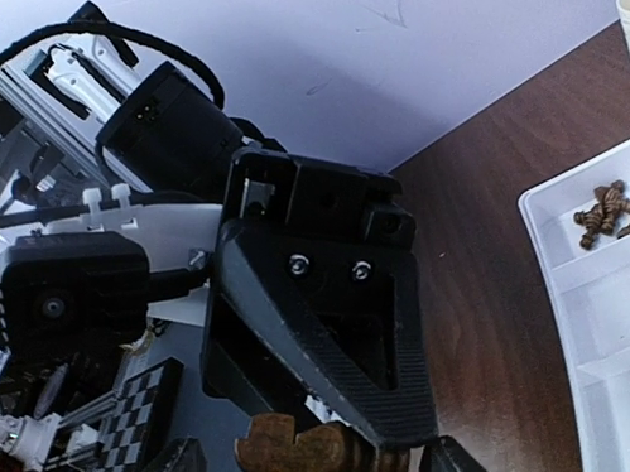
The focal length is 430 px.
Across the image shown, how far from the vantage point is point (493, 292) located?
34.3cm

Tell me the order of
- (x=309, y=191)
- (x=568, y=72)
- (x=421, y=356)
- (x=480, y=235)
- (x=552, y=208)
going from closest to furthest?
(x=421, y=356), (x=309, y=191), (x=552, y=208), (x=480, y=235), (x=568, y=72)

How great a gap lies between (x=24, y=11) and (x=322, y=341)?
27.27 inches

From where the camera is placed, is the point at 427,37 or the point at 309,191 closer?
the point at 309,191

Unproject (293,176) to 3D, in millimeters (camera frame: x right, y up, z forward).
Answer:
(-7, 20, 144)

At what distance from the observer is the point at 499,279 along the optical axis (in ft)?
1.140

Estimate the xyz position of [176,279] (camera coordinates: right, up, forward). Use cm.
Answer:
(-4.8, -1.5, 14.2)

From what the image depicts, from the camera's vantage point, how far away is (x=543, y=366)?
0.878 feet

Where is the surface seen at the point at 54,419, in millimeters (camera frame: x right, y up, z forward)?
(-584, -416, 782)

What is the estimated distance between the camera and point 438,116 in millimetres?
594

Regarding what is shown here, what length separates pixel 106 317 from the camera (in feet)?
0.404

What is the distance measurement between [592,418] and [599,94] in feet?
1.154

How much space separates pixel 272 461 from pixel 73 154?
0.693 meters

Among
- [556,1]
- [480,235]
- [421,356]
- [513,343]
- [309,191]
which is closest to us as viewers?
[421,356]

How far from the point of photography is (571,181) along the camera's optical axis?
12.17 inches

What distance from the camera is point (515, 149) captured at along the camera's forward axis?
43.4cm

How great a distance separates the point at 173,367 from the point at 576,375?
539 mm

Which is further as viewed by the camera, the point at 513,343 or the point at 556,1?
the point at 556,1

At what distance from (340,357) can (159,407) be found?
52.8 cm

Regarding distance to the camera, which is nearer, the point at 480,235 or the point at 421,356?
the point at 421,356

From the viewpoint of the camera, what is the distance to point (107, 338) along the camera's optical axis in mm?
126

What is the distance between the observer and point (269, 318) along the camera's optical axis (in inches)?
4.48

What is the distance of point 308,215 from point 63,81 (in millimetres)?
293
